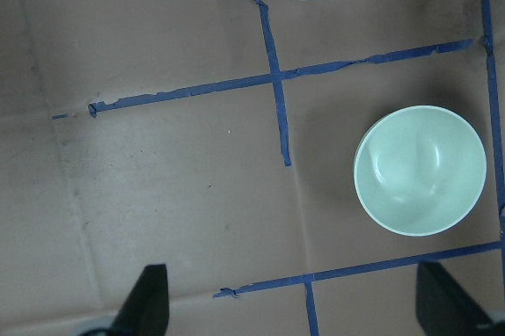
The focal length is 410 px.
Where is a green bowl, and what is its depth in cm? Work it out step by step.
Pixel: (420, 160)
Edge pixels: (420, 105), (420, 235)
Size in the image = 235 − 105 = 130 px
Physical size ≈ 13.5 cm
Depth = focal length × physical size ÷ size in the image = 410 × 13.5 ÷ 130 = 42.6 cm
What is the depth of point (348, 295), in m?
0.48
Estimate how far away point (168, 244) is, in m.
0.47
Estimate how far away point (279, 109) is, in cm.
45.2
